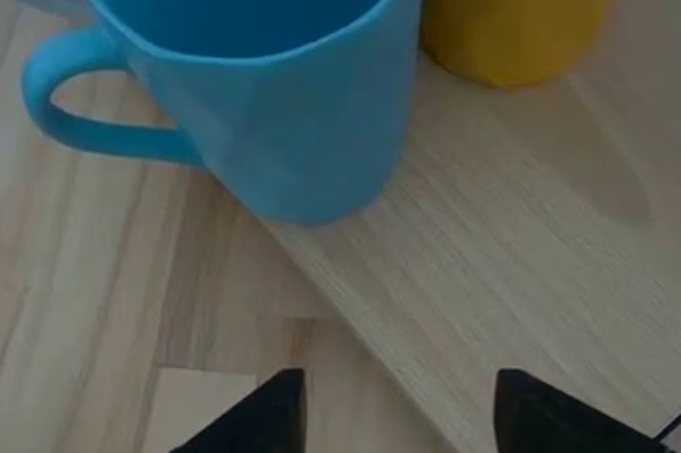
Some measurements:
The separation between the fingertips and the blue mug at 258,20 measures 164 millimetres.
